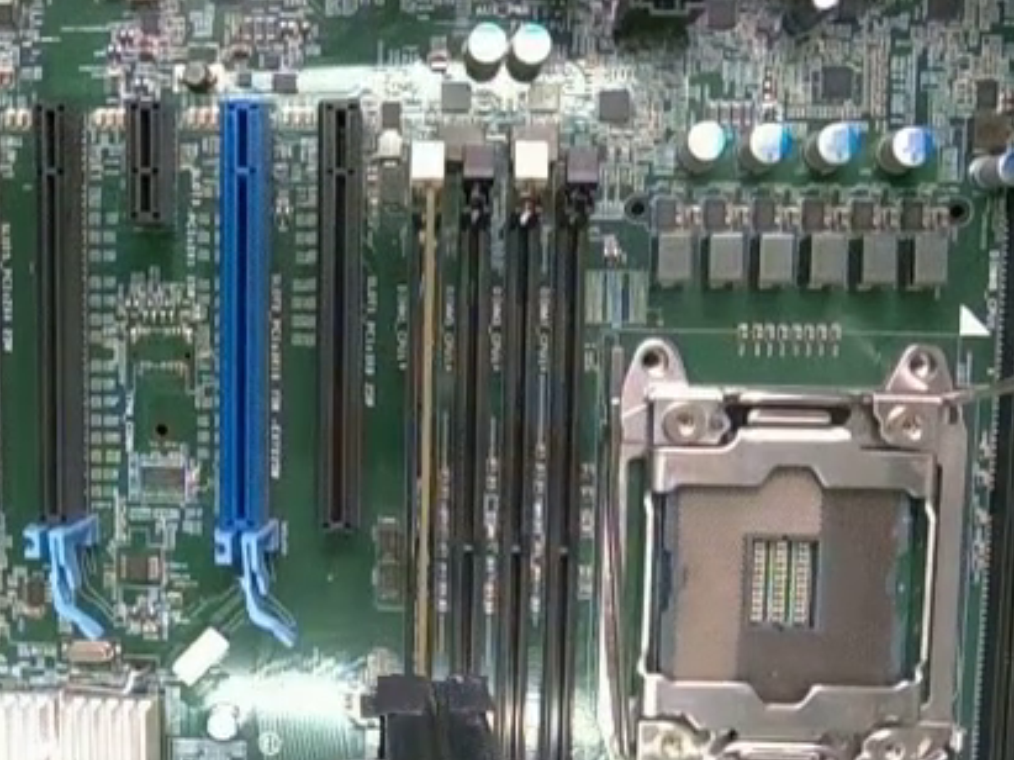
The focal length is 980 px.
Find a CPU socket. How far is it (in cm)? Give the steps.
Pixel: (803, 509)
Edges: (644, 574), (960, 580)
Size in pixels = sqrt((960 - 644)^2 + (580 - 574)^2) = 316 px
Real size ≈ 6.7 cm
Distance from the camera = focal length * real size / size in pixels = 980 * 6.7 / 316 = 20.8 cm
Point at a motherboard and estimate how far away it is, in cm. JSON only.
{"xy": [403, 304], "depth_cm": 21.0}
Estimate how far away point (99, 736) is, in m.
0.21
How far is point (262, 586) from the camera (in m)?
0.20
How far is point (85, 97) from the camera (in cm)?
21.2
